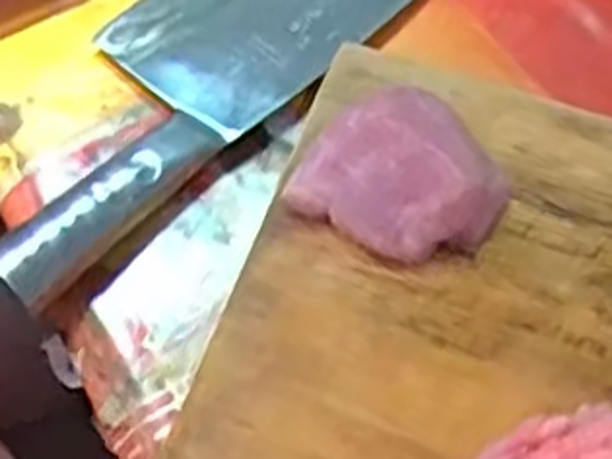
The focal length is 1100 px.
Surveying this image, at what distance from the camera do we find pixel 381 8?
1.712 feet

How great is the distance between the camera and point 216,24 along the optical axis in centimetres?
50.4

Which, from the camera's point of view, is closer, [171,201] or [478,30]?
[171,201]

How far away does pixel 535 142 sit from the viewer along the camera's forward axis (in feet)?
1.529

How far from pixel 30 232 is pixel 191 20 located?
13.5 centimetres

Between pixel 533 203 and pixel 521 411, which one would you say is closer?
pixel 521 411

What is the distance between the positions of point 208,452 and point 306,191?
0.359ft

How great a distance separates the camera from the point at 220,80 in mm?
488

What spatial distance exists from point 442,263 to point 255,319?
7.7cm

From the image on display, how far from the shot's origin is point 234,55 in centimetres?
49.6

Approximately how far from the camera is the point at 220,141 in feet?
1.537

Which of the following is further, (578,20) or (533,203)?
(578,20)

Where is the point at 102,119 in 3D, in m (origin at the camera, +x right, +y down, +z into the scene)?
(-0.092, -0.049, 0.491)

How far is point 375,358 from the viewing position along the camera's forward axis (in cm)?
42.2

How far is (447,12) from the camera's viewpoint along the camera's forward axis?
528 millimetres

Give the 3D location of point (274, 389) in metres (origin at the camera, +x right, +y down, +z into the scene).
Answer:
(-0.012, 0.060, 0.415)

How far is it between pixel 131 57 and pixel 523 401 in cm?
22.9

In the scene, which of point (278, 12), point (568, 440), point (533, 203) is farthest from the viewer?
point (278, 12)

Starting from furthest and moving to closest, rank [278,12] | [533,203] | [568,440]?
1. [278,12]
2. [533,203]
3. [568,440]

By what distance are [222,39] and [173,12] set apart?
0.100 ft

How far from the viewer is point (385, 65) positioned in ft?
1.558

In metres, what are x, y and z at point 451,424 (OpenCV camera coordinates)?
(0.053, 0.071, 0.411)

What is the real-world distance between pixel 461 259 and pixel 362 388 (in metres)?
0.067
